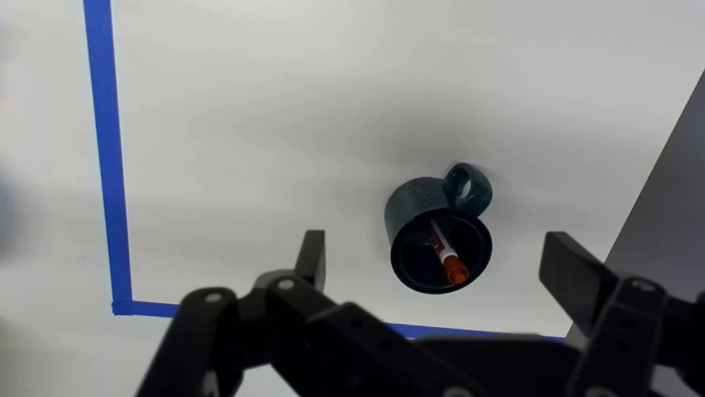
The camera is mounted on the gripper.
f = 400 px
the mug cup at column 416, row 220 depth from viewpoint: 39 centimeters.
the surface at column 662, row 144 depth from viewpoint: 46 centimeters.
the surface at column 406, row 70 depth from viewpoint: 41 centimeters.
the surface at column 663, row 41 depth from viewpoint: 41 centimeters.
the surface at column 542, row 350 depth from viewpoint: 9 centimeters.
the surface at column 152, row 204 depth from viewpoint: 46 centimeters.
